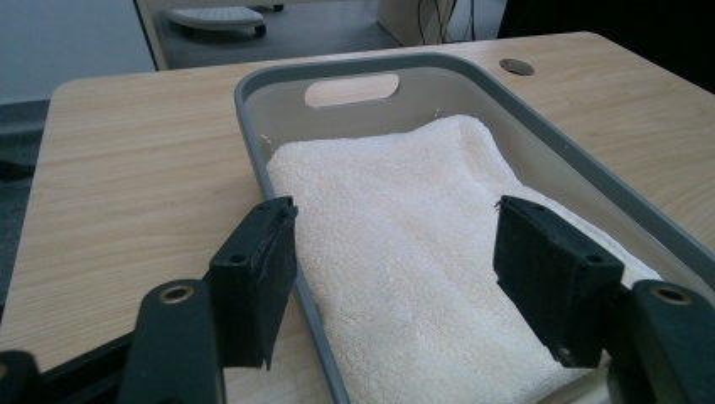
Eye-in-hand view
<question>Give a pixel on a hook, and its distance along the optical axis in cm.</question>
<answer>no hook in view</answer>
<question>Work out how far the folded cream towel at 422,260 is from the camera's viewpoint.</question>
<answer>19.1 cm</answer>
<question>What is the depth separation between point 631,327 and point 712,243, the farther of the two?</question>
<answer>24.4 cm</answer>
